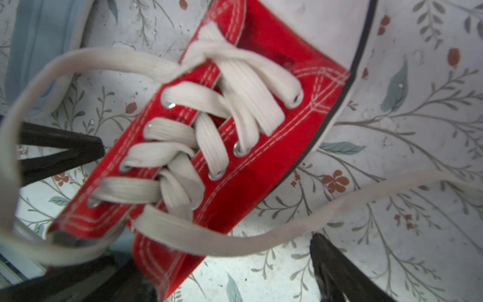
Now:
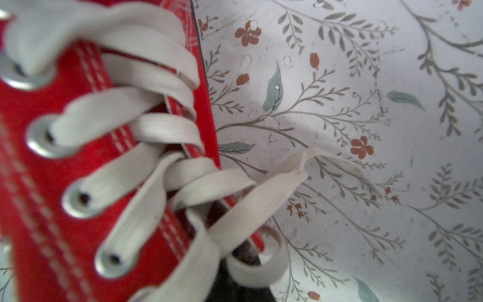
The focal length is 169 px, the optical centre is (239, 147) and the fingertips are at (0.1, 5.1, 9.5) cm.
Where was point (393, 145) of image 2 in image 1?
out of view
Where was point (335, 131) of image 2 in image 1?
[467, 141]
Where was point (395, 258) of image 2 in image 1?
out of view
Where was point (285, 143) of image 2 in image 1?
[403, 148]
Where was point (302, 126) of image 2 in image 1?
[426, 131]
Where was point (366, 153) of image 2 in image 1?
out of view
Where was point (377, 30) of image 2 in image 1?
out of view
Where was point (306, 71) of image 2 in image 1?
[441, 70]
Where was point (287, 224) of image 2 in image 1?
[391, 234]
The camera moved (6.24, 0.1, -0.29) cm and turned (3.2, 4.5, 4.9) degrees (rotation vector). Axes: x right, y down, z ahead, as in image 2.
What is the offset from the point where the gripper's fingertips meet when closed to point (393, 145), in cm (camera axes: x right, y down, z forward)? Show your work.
In image 1: out of view, so can't triangulate
Estimated depth: about 11.1 cm
Right of the camera = (x - centre x) * depth / focal length = (393 - 239) * 11.1 / 169 = 10.1 cm
Down from the camera = (y - centre y) * depth / focal length = (145 - 147) * 11.1 / 169 = -0.1 cm
From the fingertips = (right, down, depth) - fingertips = (10.1, -0.1, 11.1) - (0.1, 5.1, 9.5) = (10.0, -5.2, 1.6) cm
Would closing now pinch that exact spot? no
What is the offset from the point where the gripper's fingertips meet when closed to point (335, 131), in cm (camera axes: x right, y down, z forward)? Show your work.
In image 1: (467, 141)
Lens distortion: small
Corrected for the turn = (467, 141) rotated by (-3.2, -4.5, -4.9) degrees = (432, 133)
Parallax in x = 432 - 335 = 97 px
Pixels from centre = 432 - 239 = 193 px
Depth = (focal length * move right - pixels from centre * move ahead) / parallax = (169 * 6.24 - 193 * (-0.29)) / 97 = (1054.56 - (-55.97)) / 97 = 1110.53 / 97 = 11.4 cm
Right of the camera = (x - centre x) * depth / focal length = (335 - 239) * 11.4 / 169 = 6.5 cm
Down from the camera = (y - centre y) * depth / focal length = (131 - 147) * 11.4 / 169 = -1.1 cm
From the fingertips = (right, down, depth) - fingertips = (6.5, -1.1, 11.4) - (0.1, 5.1, 9.5) = (6.4, -6.2, 1.9) cm
Would closing now pinch that exact spot? no
